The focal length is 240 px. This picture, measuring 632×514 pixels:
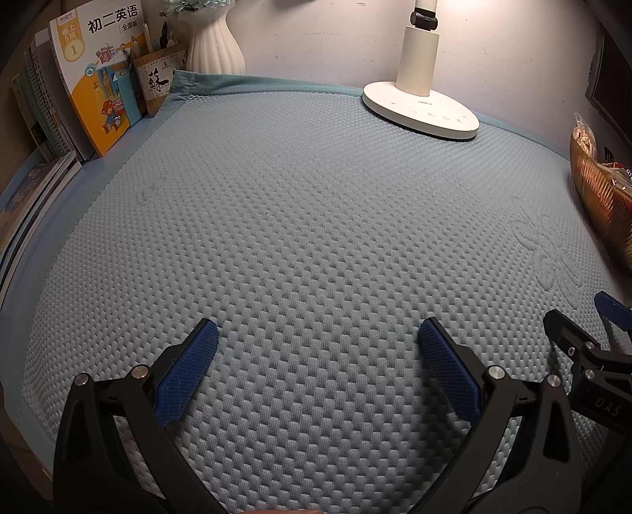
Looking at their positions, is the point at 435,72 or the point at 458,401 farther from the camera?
the point at 435,72

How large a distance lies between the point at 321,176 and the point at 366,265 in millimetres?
79

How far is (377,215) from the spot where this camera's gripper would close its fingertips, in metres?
0.07

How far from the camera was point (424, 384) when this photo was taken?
0.299 feet

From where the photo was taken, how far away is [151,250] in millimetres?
134

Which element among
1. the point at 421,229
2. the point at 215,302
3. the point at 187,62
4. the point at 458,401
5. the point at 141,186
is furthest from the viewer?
the point at 187,62

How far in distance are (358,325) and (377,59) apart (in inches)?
15.41

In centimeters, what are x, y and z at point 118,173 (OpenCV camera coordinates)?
(-21.4, -8.7, 19.1)

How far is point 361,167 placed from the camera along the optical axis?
17.7 cm

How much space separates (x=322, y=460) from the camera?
0.243 feet

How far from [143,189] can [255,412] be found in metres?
0.20

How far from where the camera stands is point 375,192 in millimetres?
160

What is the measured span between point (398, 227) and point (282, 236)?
70 millimetres

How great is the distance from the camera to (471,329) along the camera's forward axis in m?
0.10

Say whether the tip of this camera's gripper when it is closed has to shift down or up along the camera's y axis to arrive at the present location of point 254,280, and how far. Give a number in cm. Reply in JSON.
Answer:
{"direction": "up", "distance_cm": 2.1}

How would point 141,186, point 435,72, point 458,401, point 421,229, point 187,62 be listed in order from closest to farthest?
point 458,401, point 421,229, point 141,186, point 187,62, point 435,72

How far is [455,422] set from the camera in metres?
0.08

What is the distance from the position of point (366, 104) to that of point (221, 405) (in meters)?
0.31

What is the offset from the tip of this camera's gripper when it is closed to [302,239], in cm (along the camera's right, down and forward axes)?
(-0.7, -4.3, 0.7)

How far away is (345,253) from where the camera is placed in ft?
0.43

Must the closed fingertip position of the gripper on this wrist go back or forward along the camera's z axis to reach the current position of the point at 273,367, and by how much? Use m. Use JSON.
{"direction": "back", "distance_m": 0.032}

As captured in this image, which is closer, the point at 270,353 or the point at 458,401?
the point at 458,401

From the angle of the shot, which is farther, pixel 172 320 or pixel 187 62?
pixel 187 62

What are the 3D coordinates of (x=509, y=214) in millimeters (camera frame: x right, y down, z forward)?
(161, -33, 153)

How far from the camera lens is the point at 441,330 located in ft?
0.30

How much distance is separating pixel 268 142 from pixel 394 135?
121mm

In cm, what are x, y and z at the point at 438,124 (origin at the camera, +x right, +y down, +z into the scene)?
(12.8, -13.4, 20.5)
